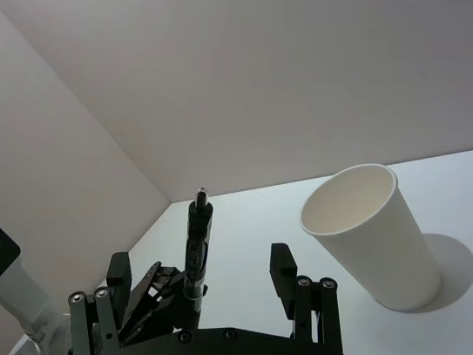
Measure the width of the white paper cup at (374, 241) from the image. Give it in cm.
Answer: 7.1 centimetres
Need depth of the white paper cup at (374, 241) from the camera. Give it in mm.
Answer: 266 millimetres
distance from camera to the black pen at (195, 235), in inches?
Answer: 6.5 inches
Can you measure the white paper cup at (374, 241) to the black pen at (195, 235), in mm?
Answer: 175 millimetres
